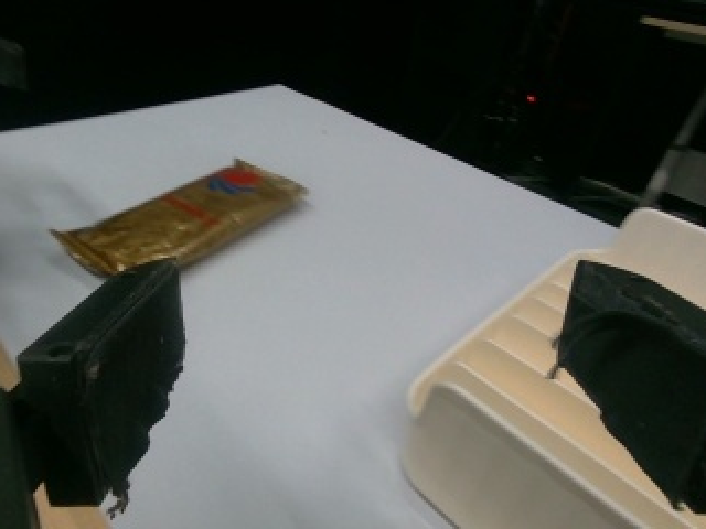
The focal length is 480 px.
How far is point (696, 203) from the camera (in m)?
1.466
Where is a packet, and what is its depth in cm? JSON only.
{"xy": [177, 225], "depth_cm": 36.8}
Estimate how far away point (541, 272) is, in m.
0.404
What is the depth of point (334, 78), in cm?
141.8
